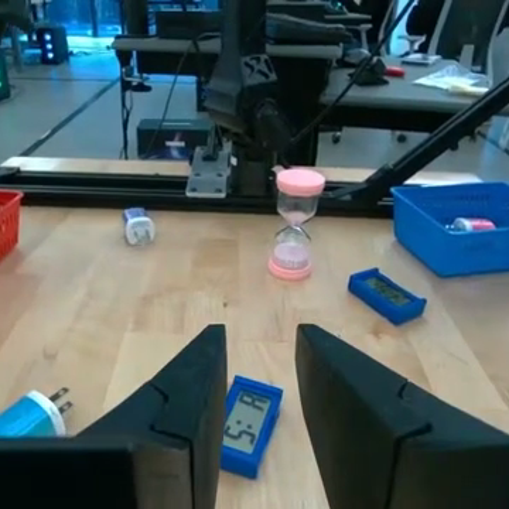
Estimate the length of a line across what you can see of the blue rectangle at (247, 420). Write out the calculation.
Actual span ≈ 6.2 cm
Endpoints: (233, 473), (259, 382)
Span in pixels = √((259 − 233)² + (473 − 382)²) = 95 px
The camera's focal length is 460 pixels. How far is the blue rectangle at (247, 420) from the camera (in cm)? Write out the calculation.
Depth = focal length × actual span ÷ span in pixels = 460 × 6.2 ÷ 95 = 30.0 cm
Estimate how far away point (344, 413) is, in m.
0.075
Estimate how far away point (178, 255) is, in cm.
48.2
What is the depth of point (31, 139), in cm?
342.3
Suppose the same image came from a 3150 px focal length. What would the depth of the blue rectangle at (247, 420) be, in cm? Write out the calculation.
Depth = focal length × actual span ÷ span in pixels = 3150 × 6.2 ÷ 95 = 205.6 cm
